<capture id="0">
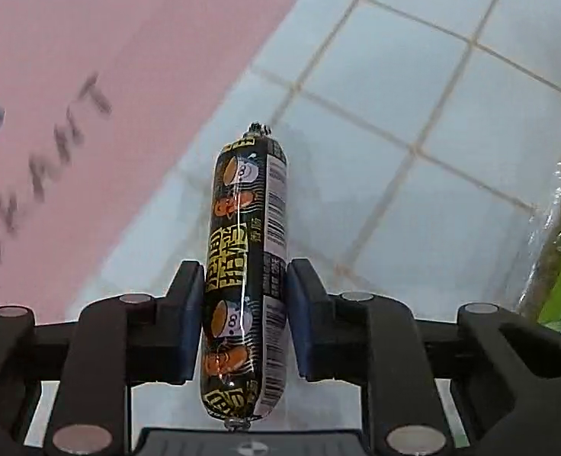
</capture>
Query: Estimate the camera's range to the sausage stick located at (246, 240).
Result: 5.8 inches
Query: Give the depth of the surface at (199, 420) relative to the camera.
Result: 7.0 inches
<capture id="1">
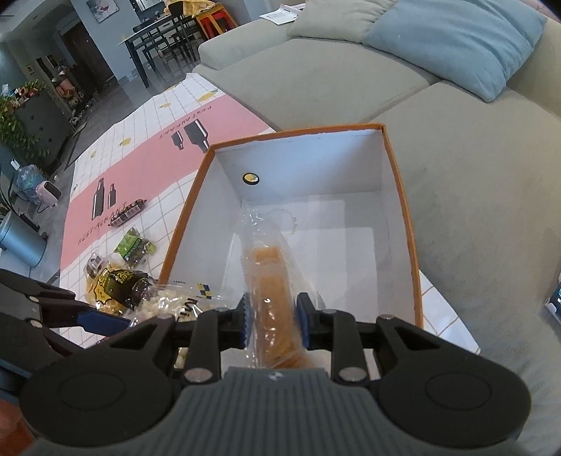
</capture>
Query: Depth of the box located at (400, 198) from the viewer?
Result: 8.3 inches
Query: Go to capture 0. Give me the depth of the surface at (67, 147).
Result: 8.4 inches
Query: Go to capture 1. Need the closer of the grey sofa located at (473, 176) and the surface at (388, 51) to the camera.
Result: the grey sofa located at (473, 176)
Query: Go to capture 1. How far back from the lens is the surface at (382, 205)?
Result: 13.2 inches
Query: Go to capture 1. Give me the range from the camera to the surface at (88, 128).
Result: 103.3 inches
